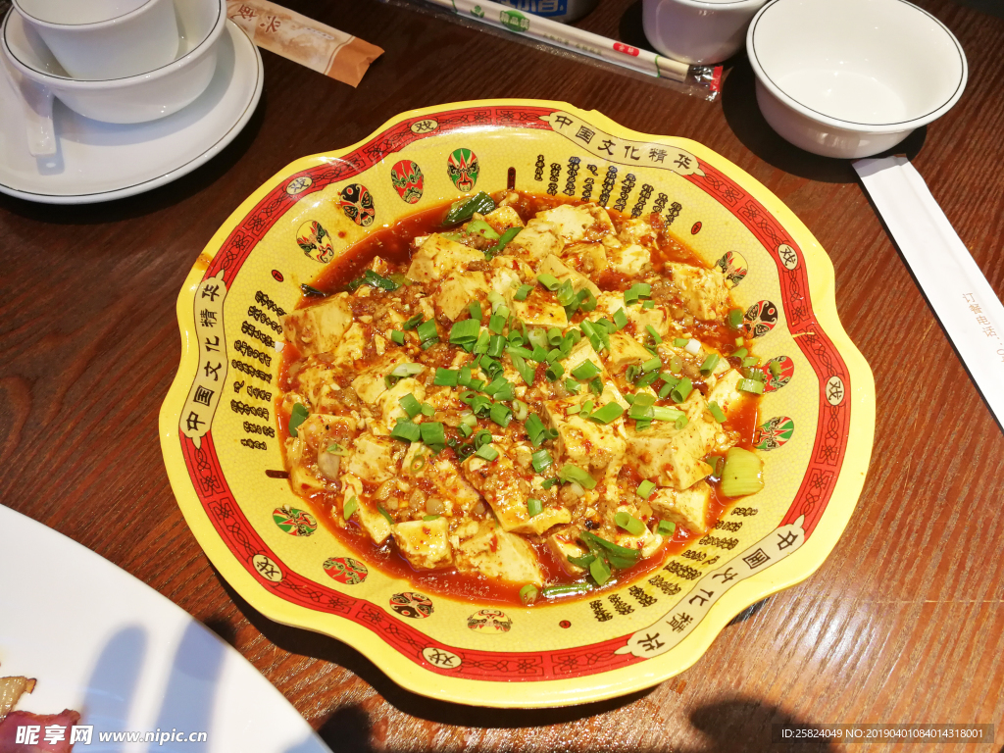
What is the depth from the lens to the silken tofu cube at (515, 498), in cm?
29.1
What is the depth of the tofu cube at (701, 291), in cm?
34.3
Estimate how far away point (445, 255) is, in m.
0.36
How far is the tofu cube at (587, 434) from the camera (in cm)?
31.7
